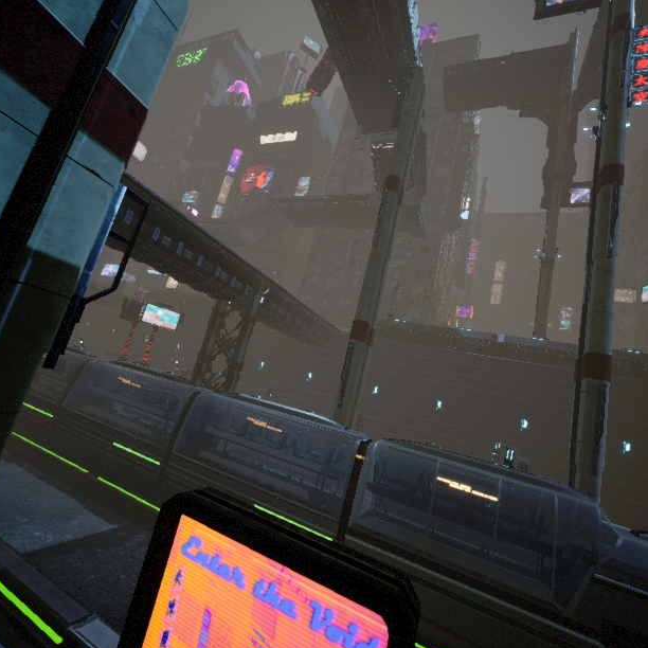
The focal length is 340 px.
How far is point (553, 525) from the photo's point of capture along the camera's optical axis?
23.0 metres

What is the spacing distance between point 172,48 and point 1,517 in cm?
1666

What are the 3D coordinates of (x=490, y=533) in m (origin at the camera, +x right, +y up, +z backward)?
(4.90, -6.12, -9.93)

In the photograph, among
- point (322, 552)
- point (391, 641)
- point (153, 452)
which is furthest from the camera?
point (153, 452)

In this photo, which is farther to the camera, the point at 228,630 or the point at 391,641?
the point at 228,630

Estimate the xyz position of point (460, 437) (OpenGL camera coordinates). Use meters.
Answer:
(10.66, -8.87, -26.44)

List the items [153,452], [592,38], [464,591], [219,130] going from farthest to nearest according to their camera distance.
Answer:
[219,130] > [592,38] > [153,452] > [464,591]

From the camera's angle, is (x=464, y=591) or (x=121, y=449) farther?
(x=121, y=449)

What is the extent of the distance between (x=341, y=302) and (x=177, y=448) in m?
32.3

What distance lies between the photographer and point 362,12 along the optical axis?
1988 cm

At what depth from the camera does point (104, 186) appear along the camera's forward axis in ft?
18.6

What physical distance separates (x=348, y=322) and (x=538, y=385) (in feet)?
79.4

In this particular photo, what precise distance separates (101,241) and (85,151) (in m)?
1.44

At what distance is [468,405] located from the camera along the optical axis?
88.5ft

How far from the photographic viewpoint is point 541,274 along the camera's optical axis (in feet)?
101

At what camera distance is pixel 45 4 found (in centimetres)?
466

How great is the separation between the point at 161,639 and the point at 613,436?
29452 millimetres

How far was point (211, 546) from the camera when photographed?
46.5 feet

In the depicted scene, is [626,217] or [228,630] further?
[626,217]

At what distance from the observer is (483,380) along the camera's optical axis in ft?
89.3

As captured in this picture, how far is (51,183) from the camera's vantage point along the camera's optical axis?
200 inches

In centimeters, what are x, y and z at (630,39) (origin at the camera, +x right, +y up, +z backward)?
(1543, 1433, -1665)

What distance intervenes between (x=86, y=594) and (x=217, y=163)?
69.6 m
